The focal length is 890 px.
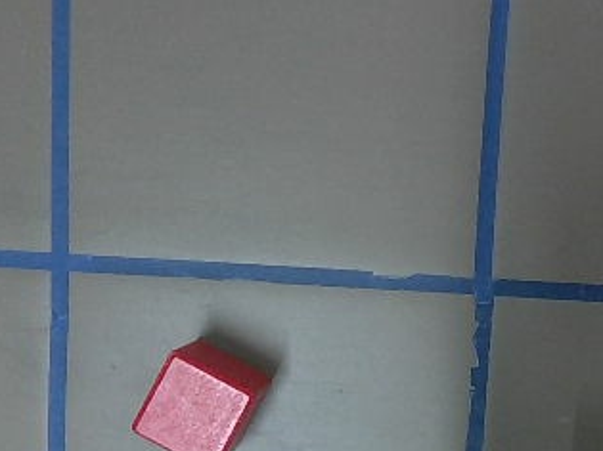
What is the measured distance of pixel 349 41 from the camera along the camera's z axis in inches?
19.69

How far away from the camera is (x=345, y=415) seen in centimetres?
50.1

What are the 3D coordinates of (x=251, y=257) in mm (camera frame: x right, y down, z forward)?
(-28, 18, 509)

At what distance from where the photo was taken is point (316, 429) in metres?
0.504

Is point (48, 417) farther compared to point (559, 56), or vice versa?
point (48, 417)

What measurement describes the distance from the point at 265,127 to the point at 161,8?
3.31 inches

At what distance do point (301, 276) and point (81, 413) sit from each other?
150 millimetres

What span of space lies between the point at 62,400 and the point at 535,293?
276 mm

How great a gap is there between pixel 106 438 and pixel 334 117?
225 mm

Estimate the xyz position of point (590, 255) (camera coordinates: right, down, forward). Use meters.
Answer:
(0.161, 0.016, 0.482)

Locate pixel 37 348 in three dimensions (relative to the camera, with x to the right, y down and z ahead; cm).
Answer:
(-14.9, 7.1, 52.5)

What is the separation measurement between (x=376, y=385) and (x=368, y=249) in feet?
0.254

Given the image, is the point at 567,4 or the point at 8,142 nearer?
the point at 567,4

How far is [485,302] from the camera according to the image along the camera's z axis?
1.607 feet

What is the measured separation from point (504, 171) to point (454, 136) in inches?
1.32

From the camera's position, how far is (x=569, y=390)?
48.3 centimetres

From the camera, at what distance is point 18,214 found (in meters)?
0.526

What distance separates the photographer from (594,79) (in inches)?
18.96

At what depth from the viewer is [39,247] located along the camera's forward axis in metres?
0.524

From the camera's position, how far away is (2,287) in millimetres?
527

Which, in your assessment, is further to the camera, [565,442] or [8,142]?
[8,142]
